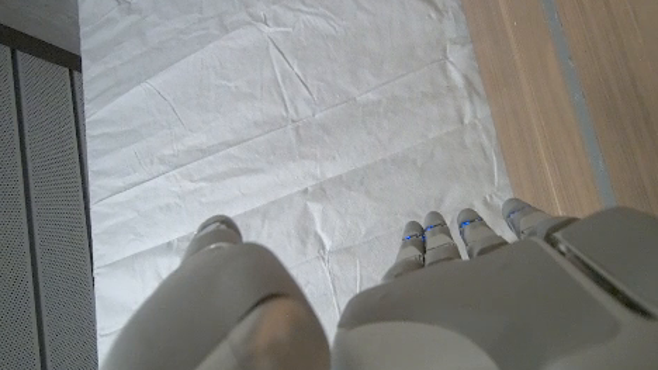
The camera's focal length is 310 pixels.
Question: Depth reading at the surface at 72,284 (cm)? A rough figure will do.
Answer: Roughly 134 cm.

Question: Of the surface at 302,248 and the surface at 47,351, which has the smaller depth?
Answer: The closer one is the surface at 302,248.

Question: Using depth, how far is the surface at 302,248 from the surface at 353,141 (cm)? A rough figure will do.
Answer: 19 cm

Question: What is the range offset of the surface at 353,141 behind the surface at 629,7 (cm)? A rough figure will do.
Answer: Around 40 cm deeper.

Question: Is the surface at 232,65 or is the surface at 100,97 the farther one from the camera?
Answer: The surface at 100,97 is deeper.

Question: What's the 3D distance the surface at 47,351 to the surface at 100,97 (cm)? A rough figure will do.
Answer: Straight line: 99 cm.

